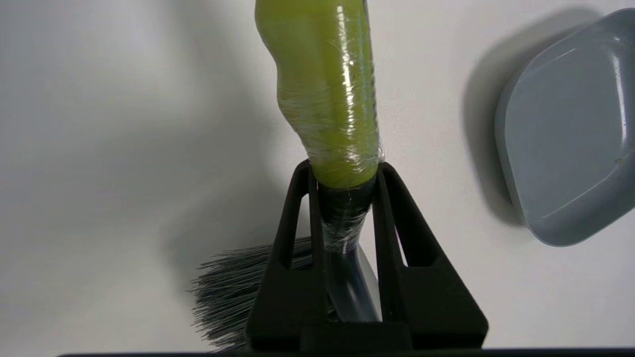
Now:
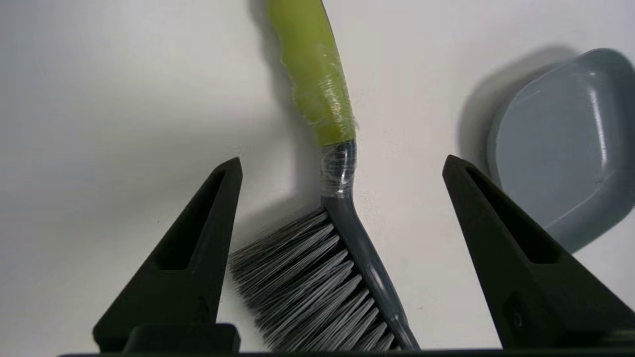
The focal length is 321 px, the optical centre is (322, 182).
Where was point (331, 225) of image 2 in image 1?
moved
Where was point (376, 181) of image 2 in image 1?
hidden
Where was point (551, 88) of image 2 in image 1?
[569, 56]
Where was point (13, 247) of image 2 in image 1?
out of view
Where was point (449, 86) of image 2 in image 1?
[452, 55]
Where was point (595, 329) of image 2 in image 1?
on the gripper
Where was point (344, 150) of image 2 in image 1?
moved
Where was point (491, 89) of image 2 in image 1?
[501, 59]
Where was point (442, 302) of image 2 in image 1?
hidden
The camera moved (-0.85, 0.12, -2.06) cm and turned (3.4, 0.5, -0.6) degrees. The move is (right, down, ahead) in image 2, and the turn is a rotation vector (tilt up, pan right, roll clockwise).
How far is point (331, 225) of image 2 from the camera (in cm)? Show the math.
Match in image 1: it moved, so can't triangulate
Depth by eye ~ 18.6 cm
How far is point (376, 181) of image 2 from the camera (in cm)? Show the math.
Match in image 1: hidden, so can't triangulate
Depth by eye ~ 21.1 cm
